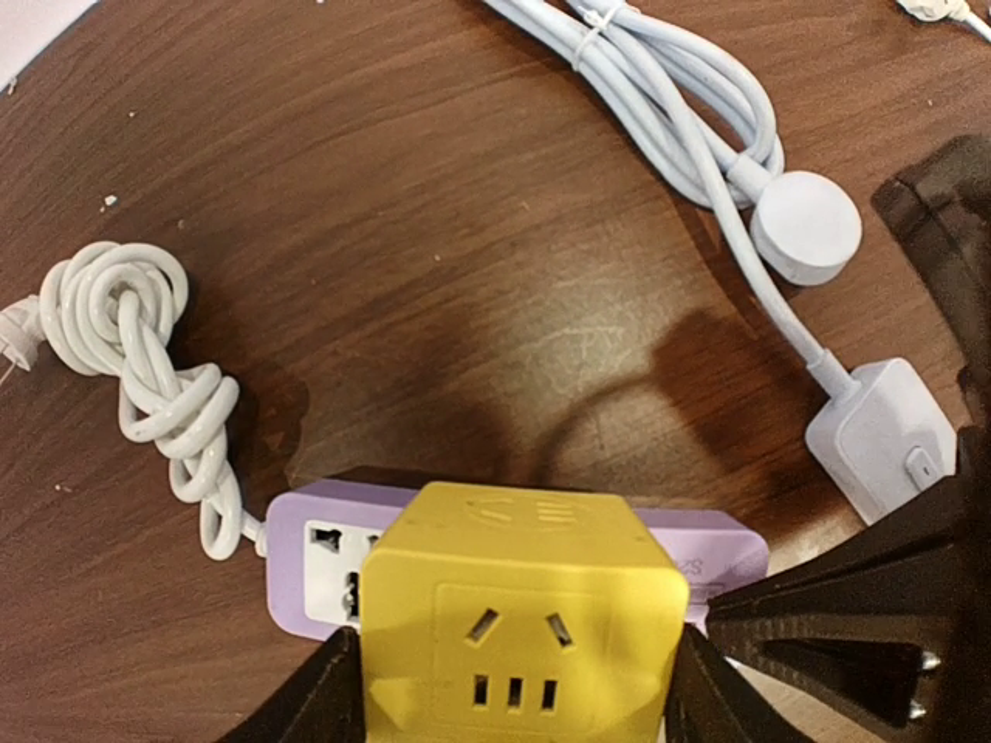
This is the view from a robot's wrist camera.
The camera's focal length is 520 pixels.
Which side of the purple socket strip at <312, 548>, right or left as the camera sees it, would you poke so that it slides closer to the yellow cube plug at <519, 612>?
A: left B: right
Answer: A
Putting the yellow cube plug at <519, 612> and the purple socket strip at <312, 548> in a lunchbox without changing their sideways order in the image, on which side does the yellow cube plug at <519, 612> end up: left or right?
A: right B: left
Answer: A
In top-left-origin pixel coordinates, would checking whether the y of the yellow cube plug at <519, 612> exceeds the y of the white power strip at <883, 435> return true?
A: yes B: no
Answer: A
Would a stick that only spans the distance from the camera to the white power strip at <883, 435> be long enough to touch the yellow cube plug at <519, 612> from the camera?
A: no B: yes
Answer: B
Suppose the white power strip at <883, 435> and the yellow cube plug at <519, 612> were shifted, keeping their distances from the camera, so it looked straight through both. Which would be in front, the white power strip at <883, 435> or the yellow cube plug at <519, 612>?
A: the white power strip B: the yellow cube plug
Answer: B
